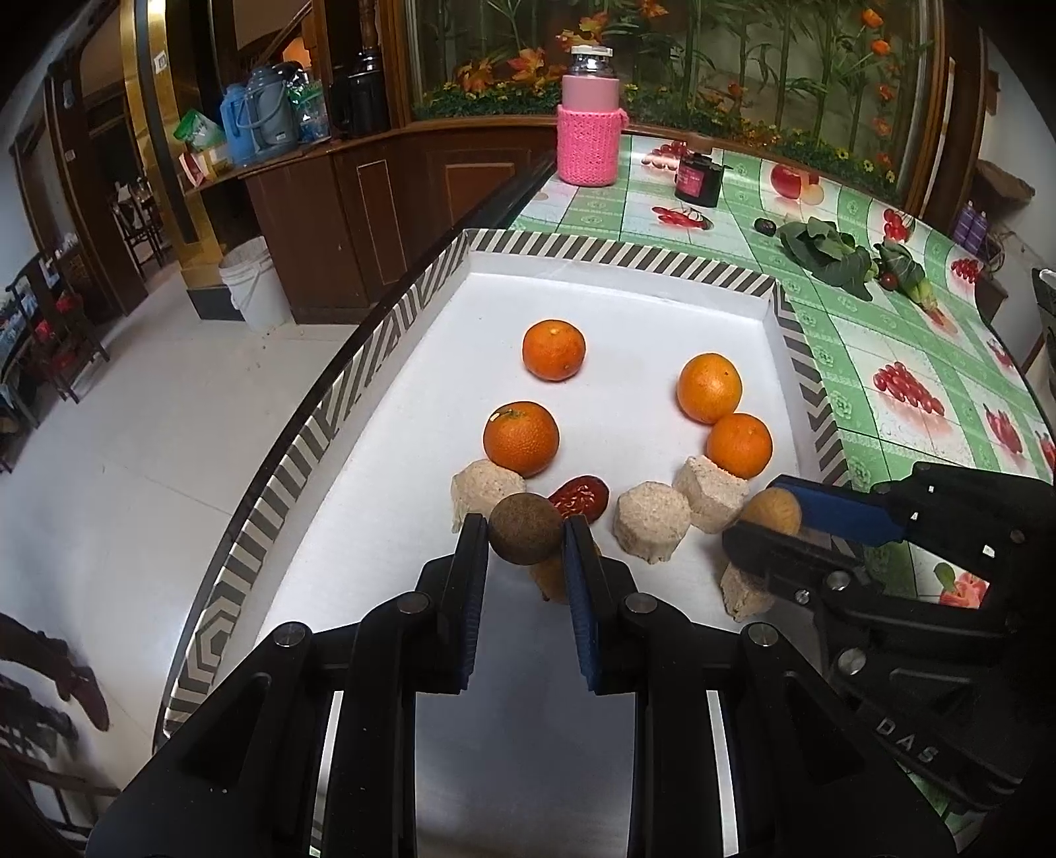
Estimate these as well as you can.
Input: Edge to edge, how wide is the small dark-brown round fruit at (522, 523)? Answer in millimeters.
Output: It's about 21 millimeters across.
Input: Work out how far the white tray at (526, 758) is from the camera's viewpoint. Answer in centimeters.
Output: 10.4 centimeters.
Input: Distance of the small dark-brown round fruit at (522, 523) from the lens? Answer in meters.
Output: Estimated at 0.115 meters.
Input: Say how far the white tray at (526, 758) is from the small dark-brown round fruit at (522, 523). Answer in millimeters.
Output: About 83 millimeters.
